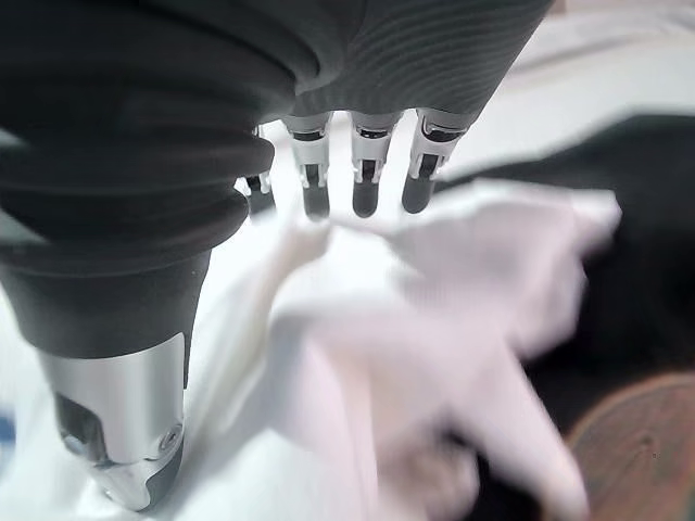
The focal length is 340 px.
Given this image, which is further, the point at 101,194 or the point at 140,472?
the point at 140,472

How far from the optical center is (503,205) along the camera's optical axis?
0.160 meters

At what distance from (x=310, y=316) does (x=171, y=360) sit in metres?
0.058

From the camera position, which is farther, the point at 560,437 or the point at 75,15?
the point at 560,437

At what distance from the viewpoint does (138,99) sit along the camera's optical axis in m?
0.045

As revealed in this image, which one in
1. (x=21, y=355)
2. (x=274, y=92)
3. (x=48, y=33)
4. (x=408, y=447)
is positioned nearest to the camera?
(x=48, y=33)

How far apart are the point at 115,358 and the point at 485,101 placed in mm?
118

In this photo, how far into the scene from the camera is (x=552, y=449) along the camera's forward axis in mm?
121

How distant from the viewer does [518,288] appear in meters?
0.146

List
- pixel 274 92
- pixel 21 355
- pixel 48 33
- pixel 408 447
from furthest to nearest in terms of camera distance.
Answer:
pixel 21 355, pixel 408 447, pixel 274 92, pixel 48 33

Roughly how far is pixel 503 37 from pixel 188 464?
0.148 m

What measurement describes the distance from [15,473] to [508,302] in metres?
0.210

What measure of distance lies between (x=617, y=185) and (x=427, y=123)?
135mm

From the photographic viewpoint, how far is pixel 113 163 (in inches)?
1.77

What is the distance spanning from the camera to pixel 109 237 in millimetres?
50

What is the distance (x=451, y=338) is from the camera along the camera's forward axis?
0.439 feet

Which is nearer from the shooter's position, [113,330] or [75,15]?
[75,15]

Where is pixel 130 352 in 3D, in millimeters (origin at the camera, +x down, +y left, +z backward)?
(15, 40, -68)

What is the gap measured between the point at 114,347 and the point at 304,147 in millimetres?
104

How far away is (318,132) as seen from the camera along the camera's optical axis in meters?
0.133

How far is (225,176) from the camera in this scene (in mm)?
59

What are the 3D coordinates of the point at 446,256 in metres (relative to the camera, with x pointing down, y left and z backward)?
(-0.009, -0.053, -0.155)

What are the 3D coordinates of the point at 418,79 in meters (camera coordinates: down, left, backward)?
(-0.050, -0.022, -0.086)
